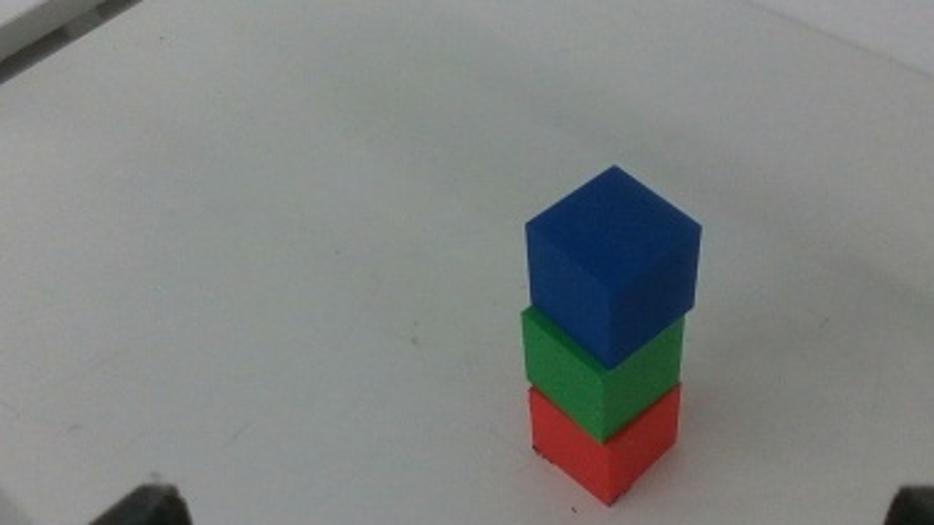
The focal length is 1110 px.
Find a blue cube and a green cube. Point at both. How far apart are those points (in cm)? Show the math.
Blue cube: at (612, 240), depth ≈ 43.4 cm
Green cube: at (602, 395), depth ≈ 46.5 cm
Gap across the image ≈ 6.4 cm
Depth gap = 46.5 - 43.4 = 3.1 cm
Total distance = √(gap across the image² + depth gap²) = √(6.4² + 3.1²) = 7.1 cm
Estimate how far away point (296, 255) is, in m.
0.642
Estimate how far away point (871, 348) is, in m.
0.574
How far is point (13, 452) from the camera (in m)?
0.573
